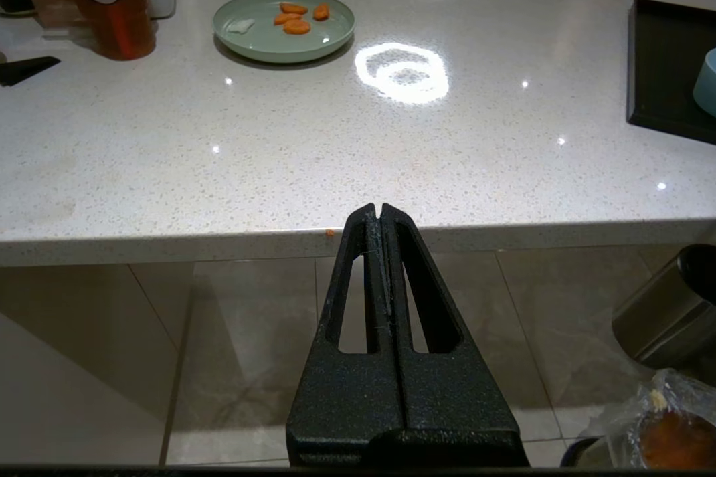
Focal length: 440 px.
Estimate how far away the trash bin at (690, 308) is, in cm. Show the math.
Physical size: about 21.5 cm
Opposite edges: (664, 266), (712, 342)
Apparent size = sqrt((712 - 664)^2 + (342 - 266)^2) = 90 px
Depth = focal length * physical size / apparent size = 440 * 21.5 / 90 = 105.1 cm
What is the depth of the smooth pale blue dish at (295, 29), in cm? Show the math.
Physical size: about 18.9 cm
Opposite edges: (213, 29), (353, 29)
Apparent size = 353 - 213 = 140 px
Depth = focal length * physical size / apparent size = 440 * 18.9 / 140 = 59.4 cm
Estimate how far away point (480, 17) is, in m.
0.678
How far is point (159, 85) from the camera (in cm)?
52.7
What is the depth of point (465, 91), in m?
0.542
